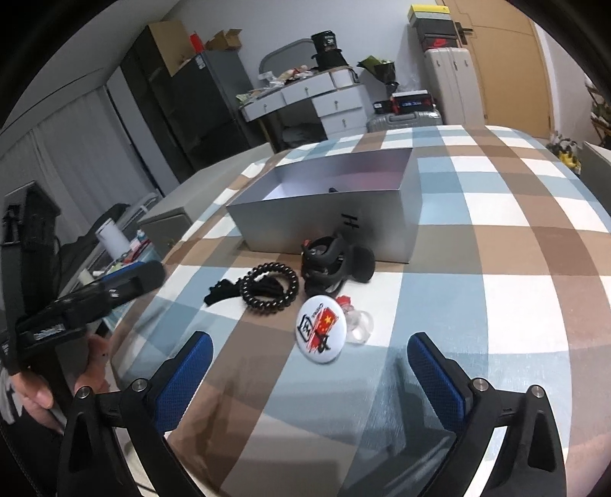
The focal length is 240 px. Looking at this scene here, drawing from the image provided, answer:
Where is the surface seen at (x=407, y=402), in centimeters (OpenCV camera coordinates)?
(5.1, 7.3, 10.3)

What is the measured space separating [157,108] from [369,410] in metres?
2.99

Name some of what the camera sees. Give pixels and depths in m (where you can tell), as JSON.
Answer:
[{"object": "grey box", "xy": [332, 218], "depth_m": 0.179}, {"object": "black coil hair tie", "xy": [269, 288]}, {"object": "checked tablecloth", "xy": [497, 306], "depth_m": 0.118}, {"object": "round badge", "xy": [322, 328], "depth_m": 0.140}]

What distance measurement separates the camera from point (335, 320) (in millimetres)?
134

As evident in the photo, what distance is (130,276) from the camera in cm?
10.8

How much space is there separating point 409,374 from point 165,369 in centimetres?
12.2

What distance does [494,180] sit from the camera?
21.3 cm

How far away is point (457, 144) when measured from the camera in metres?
0.32

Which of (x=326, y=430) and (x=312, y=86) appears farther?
(x=312, y=86)

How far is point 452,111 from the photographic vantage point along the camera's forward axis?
1043 mm

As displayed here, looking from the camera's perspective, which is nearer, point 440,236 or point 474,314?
point 474,314

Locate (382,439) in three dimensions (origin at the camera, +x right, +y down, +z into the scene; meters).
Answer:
(0.036, 0.089, 0.093)

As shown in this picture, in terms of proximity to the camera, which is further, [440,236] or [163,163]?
[163,163]

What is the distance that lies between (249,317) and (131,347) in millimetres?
186

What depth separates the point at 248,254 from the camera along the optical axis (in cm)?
27.2

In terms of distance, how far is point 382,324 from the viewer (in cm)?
14.6

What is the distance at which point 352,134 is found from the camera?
150.2 cm

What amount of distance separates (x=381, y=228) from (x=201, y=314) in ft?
0.62
